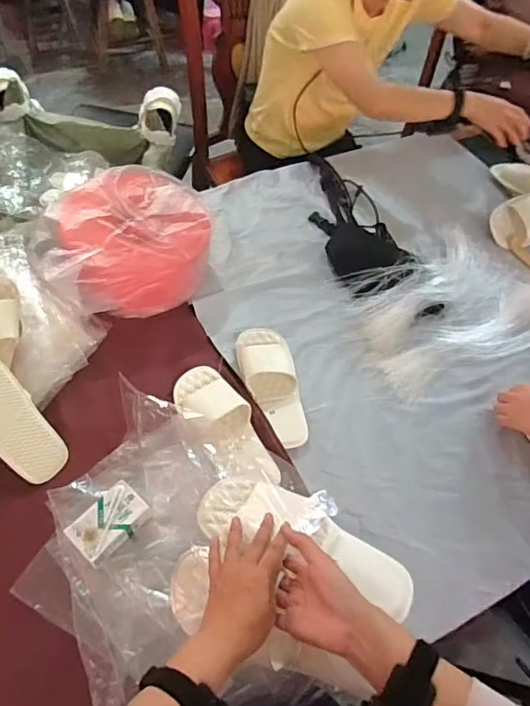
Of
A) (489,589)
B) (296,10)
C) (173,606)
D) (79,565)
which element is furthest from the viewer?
(296,10)

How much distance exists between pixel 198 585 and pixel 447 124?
102.0cm

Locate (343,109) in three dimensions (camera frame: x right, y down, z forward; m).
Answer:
(0.194, -0.634, 1.311)

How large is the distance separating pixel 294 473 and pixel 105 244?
1.640 feet

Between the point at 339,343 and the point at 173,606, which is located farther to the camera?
the point at 339,343

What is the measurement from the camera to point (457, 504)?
0.784m

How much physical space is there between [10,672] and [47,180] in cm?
106.6

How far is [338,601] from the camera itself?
1.506 feet

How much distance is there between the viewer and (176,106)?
121.1 cm

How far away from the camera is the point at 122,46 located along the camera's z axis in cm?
214.0

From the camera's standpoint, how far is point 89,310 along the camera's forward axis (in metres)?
0.806

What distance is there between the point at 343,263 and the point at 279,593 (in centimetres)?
65.2

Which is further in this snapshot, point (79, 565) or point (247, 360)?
point (247, 360)

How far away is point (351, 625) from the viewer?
0.445 metres

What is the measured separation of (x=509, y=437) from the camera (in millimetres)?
868

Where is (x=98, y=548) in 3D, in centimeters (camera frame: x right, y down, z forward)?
(-23.1, 27.0, 63.1)

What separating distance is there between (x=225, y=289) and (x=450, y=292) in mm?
423

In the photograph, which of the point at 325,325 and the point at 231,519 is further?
the point at 325,325

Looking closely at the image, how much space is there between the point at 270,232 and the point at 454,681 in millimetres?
843

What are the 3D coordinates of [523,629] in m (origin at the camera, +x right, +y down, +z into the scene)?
(0.427, 0.469, 0.842)

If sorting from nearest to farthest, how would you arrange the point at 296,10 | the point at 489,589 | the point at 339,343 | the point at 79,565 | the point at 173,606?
1. the point at 173,606
2. the point at 79,565
3. the point at 489,589
4. the point at 339,343
5. the point at 296,10

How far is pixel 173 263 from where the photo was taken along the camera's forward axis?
837mm

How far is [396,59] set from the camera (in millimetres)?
2460
